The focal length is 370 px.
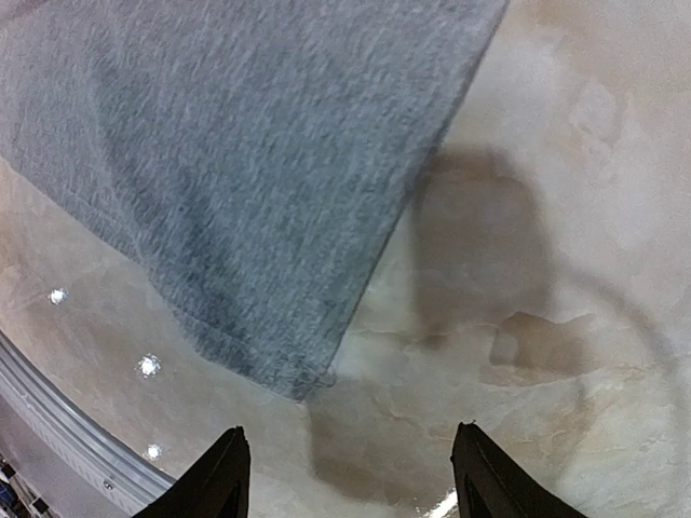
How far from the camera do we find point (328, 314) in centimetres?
12.7

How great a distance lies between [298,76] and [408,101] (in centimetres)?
3.6

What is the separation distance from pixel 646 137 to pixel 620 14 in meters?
0.039

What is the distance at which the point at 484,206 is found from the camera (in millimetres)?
103

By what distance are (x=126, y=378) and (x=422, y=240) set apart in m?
0.178

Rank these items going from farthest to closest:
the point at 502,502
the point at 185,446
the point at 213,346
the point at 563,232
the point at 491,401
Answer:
the point at 185,446
the point at 213,346
the point at 491,401
the point at 563,232
the point at 502,502

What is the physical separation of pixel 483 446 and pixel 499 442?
0.208ft

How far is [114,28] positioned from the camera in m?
0.115

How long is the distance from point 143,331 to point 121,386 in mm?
58

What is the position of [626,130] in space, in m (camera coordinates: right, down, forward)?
(0.084, -0.038, 0.084)

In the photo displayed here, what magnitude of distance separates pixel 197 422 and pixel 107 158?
0.137 meters

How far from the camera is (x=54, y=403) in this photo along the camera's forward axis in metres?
0.229

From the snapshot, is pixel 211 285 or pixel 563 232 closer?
pixel 563 232

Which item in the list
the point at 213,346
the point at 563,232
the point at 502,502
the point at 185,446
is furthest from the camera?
the point at 185,446

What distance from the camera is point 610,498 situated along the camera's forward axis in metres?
0.120

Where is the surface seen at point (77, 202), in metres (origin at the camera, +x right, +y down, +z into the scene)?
(-0.134, -0.027, 0.148)

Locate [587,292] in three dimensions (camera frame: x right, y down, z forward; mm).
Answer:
(78, 11, 101)

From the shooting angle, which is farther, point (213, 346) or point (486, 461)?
point (213, 346)

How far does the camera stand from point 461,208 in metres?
0.105

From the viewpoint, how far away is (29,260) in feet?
0.583

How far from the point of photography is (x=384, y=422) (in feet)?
0.446

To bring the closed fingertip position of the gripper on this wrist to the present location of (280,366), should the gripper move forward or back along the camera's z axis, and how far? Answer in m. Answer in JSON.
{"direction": "forward", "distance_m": 0.047}

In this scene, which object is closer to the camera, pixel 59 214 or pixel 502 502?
pixel 502 502

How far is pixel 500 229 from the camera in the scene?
0.104m

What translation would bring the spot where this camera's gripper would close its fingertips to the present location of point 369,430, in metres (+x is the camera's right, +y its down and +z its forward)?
(0.008, 0.017, 0.046)

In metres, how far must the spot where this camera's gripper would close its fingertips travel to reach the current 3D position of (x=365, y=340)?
0.042

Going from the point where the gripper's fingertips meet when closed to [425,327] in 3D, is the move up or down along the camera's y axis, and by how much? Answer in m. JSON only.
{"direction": "up", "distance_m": 0.029}
